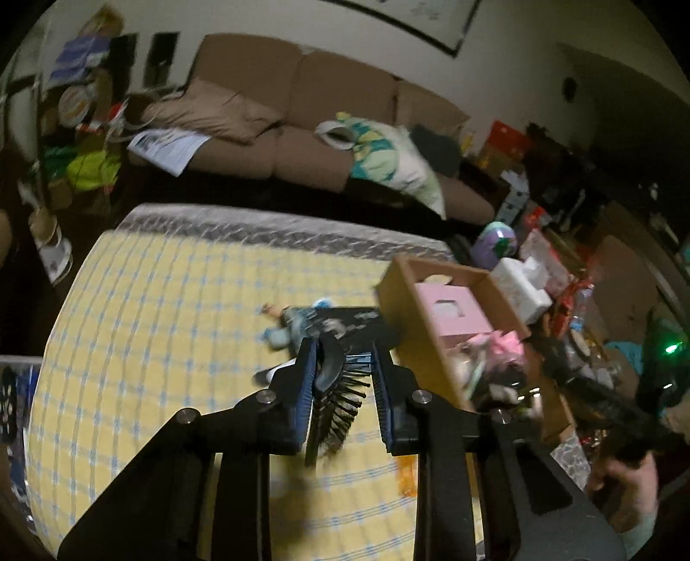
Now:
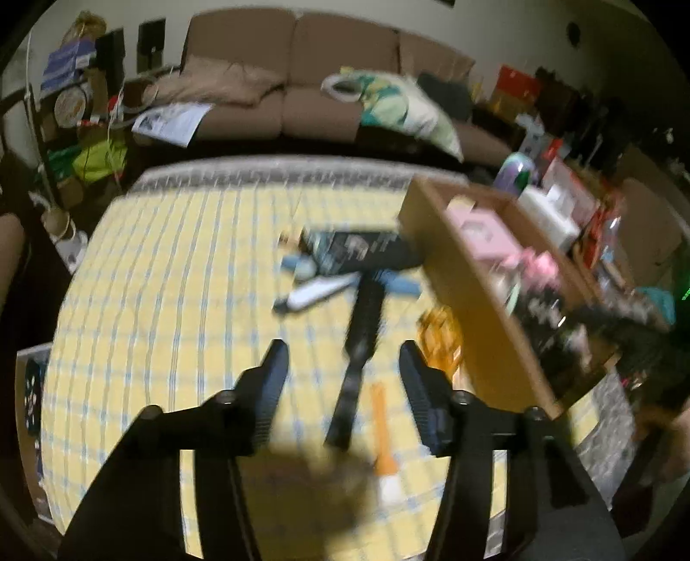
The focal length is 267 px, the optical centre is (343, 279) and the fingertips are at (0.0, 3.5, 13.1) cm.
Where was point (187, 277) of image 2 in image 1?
[174, 334]
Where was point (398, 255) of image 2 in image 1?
[372, 333]
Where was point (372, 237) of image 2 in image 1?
[350, 317]
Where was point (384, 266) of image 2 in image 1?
[358, 347]
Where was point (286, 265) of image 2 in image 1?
[267, 337]
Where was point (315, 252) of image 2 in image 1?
[296, 331]
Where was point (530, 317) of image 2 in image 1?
[490, 395]
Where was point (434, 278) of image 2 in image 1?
[404, 355]
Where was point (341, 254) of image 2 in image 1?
[320, 334]
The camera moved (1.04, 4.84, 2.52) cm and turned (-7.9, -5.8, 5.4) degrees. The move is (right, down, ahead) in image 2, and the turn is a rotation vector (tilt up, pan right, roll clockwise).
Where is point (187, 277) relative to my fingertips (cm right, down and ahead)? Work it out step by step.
Same point in image 1: (174, 334)
Lens distortion: too large to triangulate
Depth by eye ≈ 27.3 cm
Right of the camera ≈ -18.1 cm
Down from the camera ≈ -0.2 cm
From the fingertips = (right, down, depth) − fingertips = (-18.1, -0.2, 27.3) − (0.0, 3.5, 13.1) = (-18.1, -3.7, 14.2) cm
Would the fingertips close on that exact spot? no
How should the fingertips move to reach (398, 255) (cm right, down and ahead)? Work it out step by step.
Same point in image 1: (372, 333)
Lens distortion: small
Without the rotation = (372, 333) rotated by (7.9, 5.8, -5.4) degrees = (402, 292)
Disparity in y = 292 − 255 = 37 px
Pixels from centre = 292 − 279 = 13 px
Depth = (focal length × move down − pixels from centre × move ahead) ÷ disparity = (267 × 4.84 − 13 × 2.52) ÷ 37 = (1292.28 − 32.76) ÷ 37 = 1259.52 ÷ 37 = 34.0 cm
Right of the camera ≈ 7.2 cm
Down from the camera ≈ -3.1 cm
From the fingertips = (right, down, depth) − fingertips = (7.2, -3.1, 34.0) − (0.0, 3.5, 13.1) = (7.2, -6.6, 20.9) cm
Would the fingertips close on that exact spot? no
